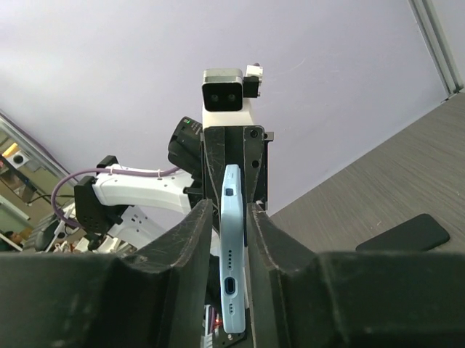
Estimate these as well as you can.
Find the true width of the phone seen at (231, 217). Report lengths in centimetres. Tell me briefly.
Answer:
1.2 centimetres wide.
